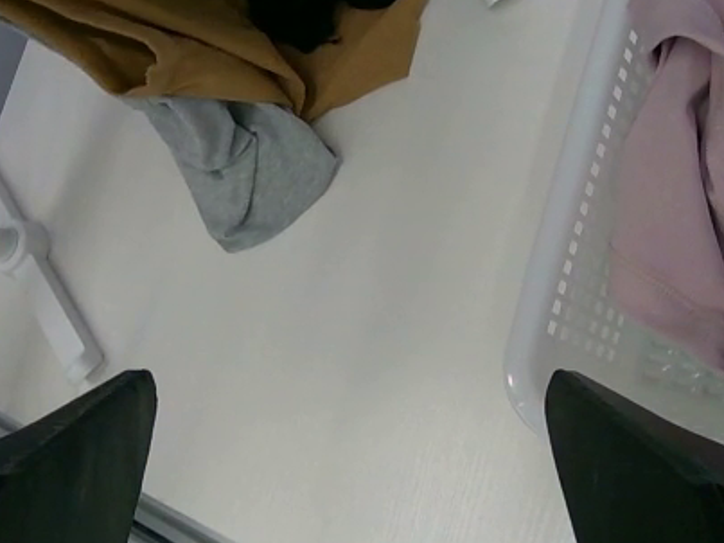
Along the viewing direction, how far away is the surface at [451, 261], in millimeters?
I'd say 487 millimeters.
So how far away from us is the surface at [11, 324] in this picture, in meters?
I'd estimate 0.711 meters.
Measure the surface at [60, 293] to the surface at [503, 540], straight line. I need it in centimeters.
The distance is about 46.8 centimeters.
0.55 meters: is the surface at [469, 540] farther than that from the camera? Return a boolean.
false
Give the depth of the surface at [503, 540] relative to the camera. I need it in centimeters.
Close to 42.4 centimeters.
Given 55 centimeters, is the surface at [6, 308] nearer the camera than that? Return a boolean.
false
